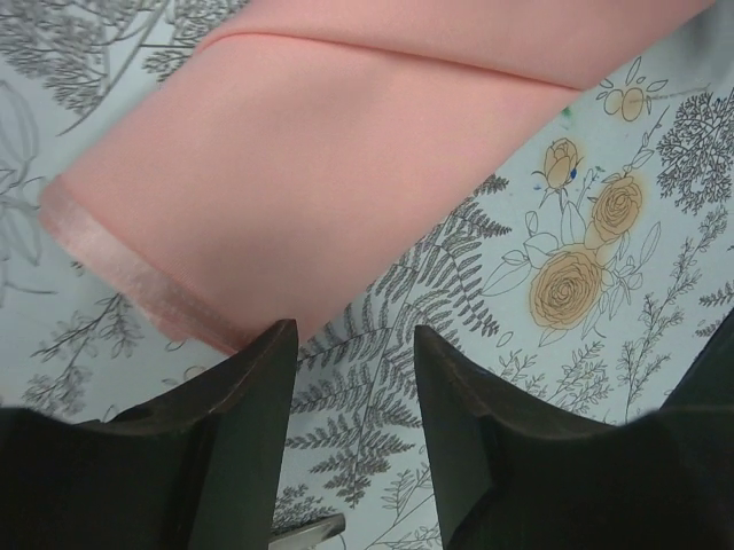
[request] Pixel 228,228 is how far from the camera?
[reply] 12.9 cm.
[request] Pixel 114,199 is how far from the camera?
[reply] 11.5 cm.
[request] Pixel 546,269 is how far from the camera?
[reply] 19.4 cm.
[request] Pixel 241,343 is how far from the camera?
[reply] 14.4 cm.
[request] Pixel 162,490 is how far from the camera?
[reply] 5.5 cm.
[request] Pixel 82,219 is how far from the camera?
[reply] 11.5 cm.
